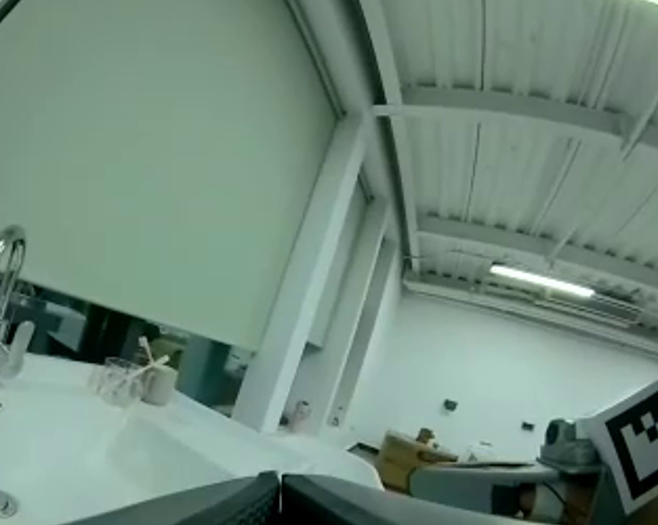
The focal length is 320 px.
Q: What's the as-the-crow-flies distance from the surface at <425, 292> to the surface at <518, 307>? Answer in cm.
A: Around 133.3 centimetres, point to point.
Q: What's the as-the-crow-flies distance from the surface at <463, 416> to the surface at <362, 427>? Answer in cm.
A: Around 146.4 centimetres, point to point.
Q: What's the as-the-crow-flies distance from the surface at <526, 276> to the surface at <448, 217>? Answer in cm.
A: Around 108.9 centimetres, point to point.
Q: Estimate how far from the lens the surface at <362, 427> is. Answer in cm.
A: Depth: 421.6 centimetres.
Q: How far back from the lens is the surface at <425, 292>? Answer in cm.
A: Approximately 477.5 centimetres.
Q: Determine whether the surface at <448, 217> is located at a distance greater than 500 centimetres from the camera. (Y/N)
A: N
